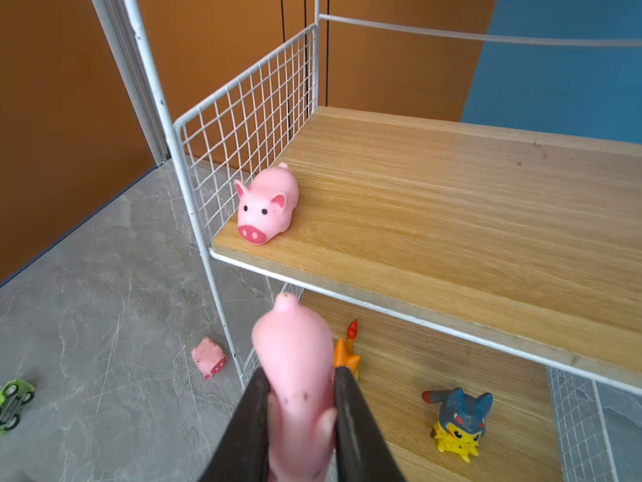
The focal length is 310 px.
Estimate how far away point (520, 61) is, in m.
0.370
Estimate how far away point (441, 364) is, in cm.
35.5
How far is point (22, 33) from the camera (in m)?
0.468
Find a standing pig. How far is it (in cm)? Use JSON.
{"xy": [268, 205], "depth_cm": 16.7}
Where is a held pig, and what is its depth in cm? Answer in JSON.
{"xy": [294, 344], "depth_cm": 8.8}
